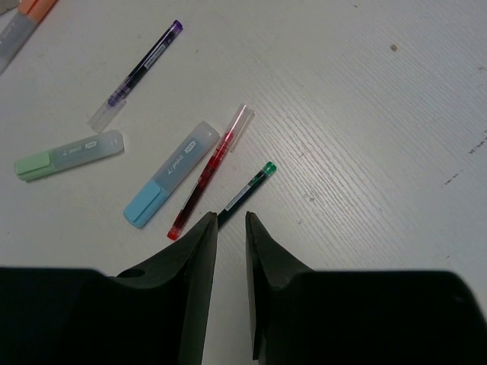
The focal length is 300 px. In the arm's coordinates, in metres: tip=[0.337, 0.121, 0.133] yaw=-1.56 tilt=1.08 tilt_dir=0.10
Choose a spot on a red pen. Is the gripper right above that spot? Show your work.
Red pen: pixel (244, 115)
Spot straight below the gripper: (258, 229)
Gap right in the image ~ -0.012 m
Gap up in the image ~ 0.105 m
Image right, in the arm's axes = (cos(yaw), sin(yaw)) = (cos(-1.56), sin(-1.56)) = (0.011, -1.000)
Image up, in the arm's axes = (-sin(yaw), cos(yaw)) = (1.000, 0.011)
Move = gap right * image right + gap up * image up = -0.012 * (0.011, -1.000) + 0.105 * (1.000, 0.011) = (0.105, 0.013) m
Goal = tip + move = (0.337, 0.121) + (0.105, 0.013) = (0.442, 0.134) m
Length of the move = sqrt(0.105**2 + 0.013**2) = 0.106 m
Lined up (within 0.02 m)? 0.106 >= 0.02, so no
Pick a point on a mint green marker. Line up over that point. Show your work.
Mint green marker: pixel (100, 146)
Spot straight below the gripper: (258, 229)
Gap right in the image ~ -0.156 m
Gap up in the image ~ 0.081 m
Image right, in the arm's axes = (cos(yaw), sin(yaw)) = (cos(-1.56), sin(-1.56)) = (0.011, -1.000)
Image up, in the arm's axes = (-sin(yaw), cos(yaw)) = (1.000, 0.011)
Move = gap right * image right + gap up * image up = -0.156 * (0.011, -1.000) + 0.081 * (1.000, 0.011) = (0.079, 0.157) m
Goal = tip + move = (0.337, 0.121) + (0.079, 0.157) = (0.416, 0.278) m
Length of the move = sqrt(0.079**2 + 0.157**2) = 0.176 m
Lined up already (within 0.02 m)? 0.176 >= 0.02, so no
